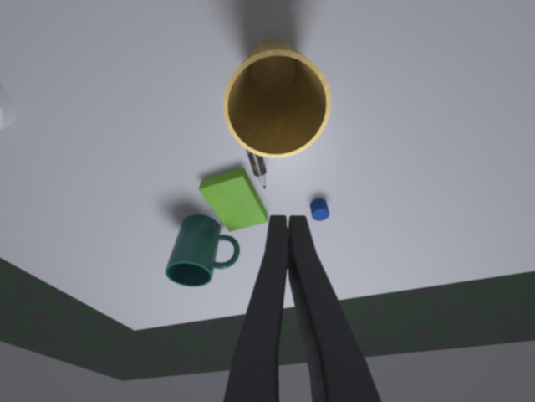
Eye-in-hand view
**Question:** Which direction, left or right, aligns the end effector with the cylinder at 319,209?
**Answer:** right

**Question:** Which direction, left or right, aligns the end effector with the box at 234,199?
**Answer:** left

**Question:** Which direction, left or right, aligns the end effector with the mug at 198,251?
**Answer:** left

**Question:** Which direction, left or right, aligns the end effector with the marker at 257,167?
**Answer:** left

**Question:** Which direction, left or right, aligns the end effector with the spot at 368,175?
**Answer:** right

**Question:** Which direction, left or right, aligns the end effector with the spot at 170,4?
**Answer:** left

